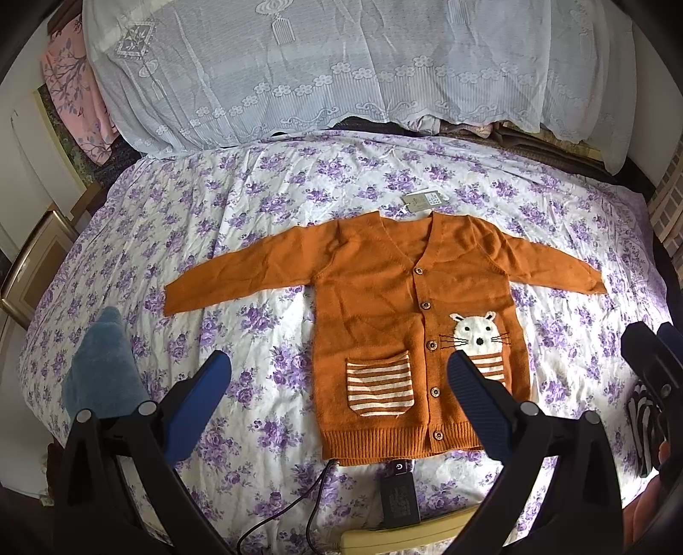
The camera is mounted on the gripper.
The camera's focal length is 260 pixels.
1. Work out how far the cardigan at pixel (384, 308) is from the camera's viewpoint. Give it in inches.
Around 14.4 inches.
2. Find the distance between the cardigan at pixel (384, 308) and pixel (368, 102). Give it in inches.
Around 22.8 inches.
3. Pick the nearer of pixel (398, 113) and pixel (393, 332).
Pixel (393, 332).
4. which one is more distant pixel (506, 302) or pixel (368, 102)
Pixel (368, 102).
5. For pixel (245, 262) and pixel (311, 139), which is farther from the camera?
Pixel (311, 139).
